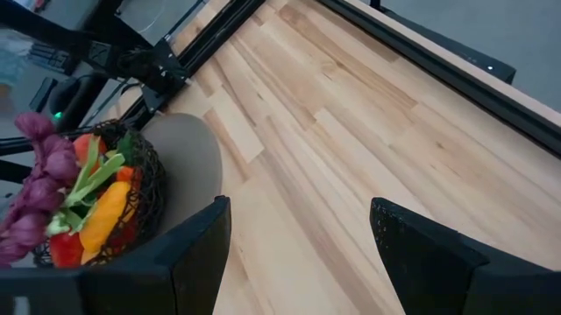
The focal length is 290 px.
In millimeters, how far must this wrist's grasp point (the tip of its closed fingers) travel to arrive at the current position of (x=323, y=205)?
304

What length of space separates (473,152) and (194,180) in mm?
451

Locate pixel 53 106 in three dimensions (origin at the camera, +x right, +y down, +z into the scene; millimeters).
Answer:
(-644, -154, 810)

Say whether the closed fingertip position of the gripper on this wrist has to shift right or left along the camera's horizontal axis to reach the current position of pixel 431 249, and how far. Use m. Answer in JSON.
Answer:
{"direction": "right", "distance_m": 0.028}

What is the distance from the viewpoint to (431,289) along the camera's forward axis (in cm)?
7.2

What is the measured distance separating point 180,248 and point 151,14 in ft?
10.270

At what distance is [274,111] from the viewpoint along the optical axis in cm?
50.9

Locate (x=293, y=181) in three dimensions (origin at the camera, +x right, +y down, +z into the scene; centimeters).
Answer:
(2.5, 3.4, 44.2)

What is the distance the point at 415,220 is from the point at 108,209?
18.64 inches

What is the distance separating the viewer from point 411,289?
8.1 centimetres

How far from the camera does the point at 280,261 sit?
1.334 ft

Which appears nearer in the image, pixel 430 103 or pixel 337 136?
pixel 430 103

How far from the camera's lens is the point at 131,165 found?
486 millimetres

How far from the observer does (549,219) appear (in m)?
0.284

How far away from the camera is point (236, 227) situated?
46.4 cm

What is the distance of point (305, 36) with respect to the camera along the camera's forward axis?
536 millimetres

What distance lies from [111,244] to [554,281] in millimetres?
522

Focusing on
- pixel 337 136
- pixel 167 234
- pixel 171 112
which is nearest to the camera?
pixel 167 234

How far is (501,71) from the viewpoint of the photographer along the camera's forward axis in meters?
0.648

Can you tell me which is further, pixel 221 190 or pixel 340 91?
pixel 221 190

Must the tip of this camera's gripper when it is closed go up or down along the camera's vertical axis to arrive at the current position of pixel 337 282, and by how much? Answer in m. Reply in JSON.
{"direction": "down", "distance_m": 0.138}

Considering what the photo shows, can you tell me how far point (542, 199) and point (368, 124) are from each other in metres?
0.209

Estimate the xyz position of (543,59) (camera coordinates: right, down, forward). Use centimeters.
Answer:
(102.3, -38.7, 108.0)

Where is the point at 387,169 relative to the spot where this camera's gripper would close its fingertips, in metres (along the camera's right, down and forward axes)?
(0.136, -0.005, 0.269)

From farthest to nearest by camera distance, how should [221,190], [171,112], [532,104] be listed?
[171,112]
[221,190]
[532,104]

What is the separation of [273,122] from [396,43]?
23.1 cm

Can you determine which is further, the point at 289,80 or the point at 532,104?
the point at 289,80
